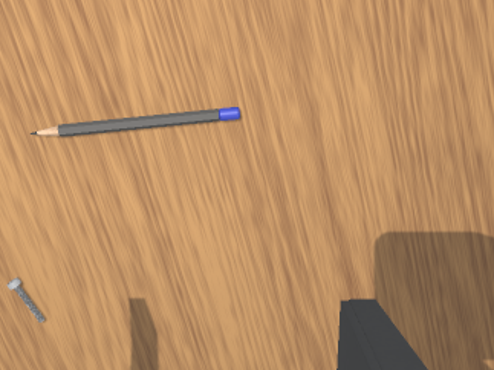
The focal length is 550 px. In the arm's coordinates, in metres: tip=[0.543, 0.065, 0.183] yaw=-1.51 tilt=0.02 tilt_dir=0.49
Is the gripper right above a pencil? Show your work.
Pencil: at (141, 123)
Going straight down, the gripper lands at: (175, 147)
Gap right in the image ≈ -0.017 m
Gap up in the image ≈ 0.015 m
Image right, in the arm's axes = (cos(yaw), sin(yaw)) = (cos(-1.51), sin(-1.51)) = (0.061, -0.998)
Image up, in the arm's axes = (-sin(yaw), cos(yaw)) = (0.998, 0.061)
Move = gap right × image right + gap up × image up = -0.017 × (0.061, -0.998) + 0.015 × (0.998, 0.061) = (0.014, 0.018) m
Target = tip + move = (0.543, 0.065) + (0.014, 0.018) = (0.557, 0.083) m
Distance to move = √(0.014² + 0.018²) = 0.023 m
Lined up (within 0.02 m)? 0.023 ≥ 0.02, so no
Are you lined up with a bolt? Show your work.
Bolt: at (25, 298)
Going straight down, the gripper lands at: (175, 147)
Gap right in the image ≈ -0.094 m
Gap up in the image ≈ -0.092 m
Image right, in the arm's axes = (cos(yaw), sin(yaw)) = (cos(-1.51), sin(-1.51)) = (0.061, -0.998)
Image up, in the arm's axes = (-sin(yaw), cos(yaw)) = (0.998, 0.061)
Move = gap right × image right + gap up × image up = -0.094 × (0.061, -0.998) + (-0.092) × (0.998, 0.061) = (-0.098, 0.088) m
Target = tip + move = (0.543, 0.065) + (-0.098, 0.088) = (0.445, 0.153) m
Distance to move = √((-0.098)² + 0.088²) = 0.132 m
Lined up (within 0.02 m)? 0.132 ≥ 0.02, so no
